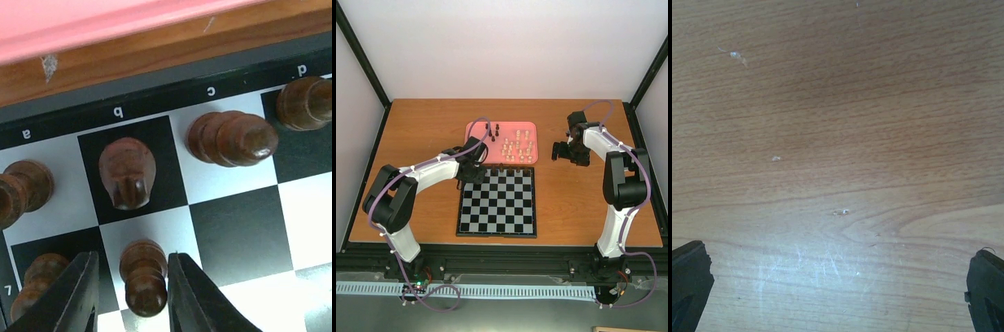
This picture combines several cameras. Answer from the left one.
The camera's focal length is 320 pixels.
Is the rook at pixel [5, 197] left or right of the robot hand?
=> left
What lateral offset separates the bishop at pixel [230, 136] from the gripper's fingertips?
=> right by 21 mm
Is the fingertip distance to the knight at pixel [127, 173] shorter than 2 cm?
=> no
